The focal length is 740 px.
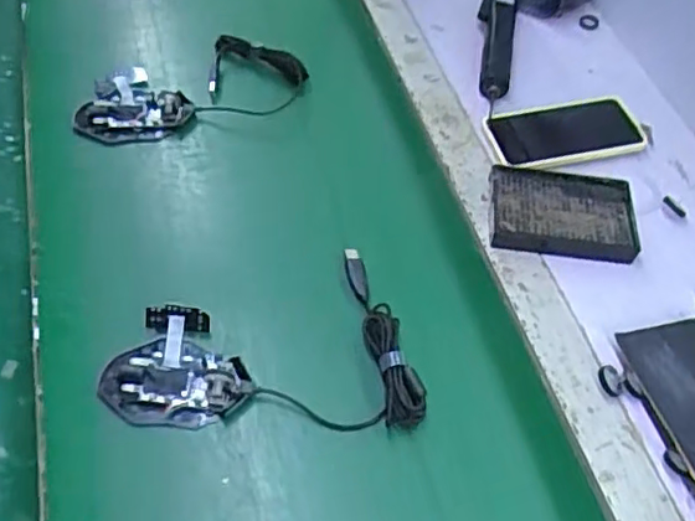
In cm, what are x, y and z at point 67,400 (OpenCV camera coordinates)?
(-22.1, 11.0, 58.7)

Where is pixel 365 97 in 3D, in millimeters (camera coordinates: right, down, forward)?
(20, -184, 837)

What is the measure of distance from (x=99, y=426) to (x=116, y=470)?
3.9 cm

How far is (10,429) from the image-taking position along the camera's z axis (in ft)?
1.862

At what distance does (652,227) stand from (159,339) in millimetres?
467

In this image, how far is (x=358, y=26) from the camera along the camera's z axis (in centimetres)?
90.7

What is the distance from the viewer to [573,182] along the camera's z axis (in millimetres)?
729

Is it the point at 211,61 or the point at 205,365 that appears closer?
the point at 205,365

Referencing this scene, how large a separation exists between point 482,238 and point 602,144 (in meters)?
0.180

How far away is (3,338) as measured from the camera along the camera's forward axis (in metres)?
0.597

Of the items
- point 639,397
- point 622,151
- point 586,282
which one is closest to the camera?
point 639,397

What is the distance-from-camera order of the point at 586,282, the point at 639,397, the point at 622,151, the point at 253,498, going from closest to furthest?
the point at 253,498 → the point at 639,397 → the point at 586,282 → the point at 622,151

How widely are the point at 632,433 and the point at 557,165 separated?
0.924 feet

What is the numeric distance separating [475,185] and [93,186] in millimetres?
369

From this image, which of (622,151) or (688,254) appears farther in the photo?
(622,151)

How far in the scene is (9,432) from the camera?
566mm

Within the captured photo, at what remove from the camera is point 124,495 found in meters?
0.545

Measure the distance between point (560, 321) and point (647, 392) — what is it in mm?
91

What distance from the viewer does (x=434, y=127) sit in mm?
781

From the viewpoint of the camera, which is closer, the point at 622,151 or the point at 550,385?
the point at 550,385

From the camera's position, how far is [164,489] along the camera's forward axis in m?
0.548

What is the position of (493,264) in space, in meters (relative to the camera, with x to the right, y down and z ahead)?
(0.135, 0.004, 0.686)

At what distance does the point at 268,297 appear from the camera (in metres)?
0.700
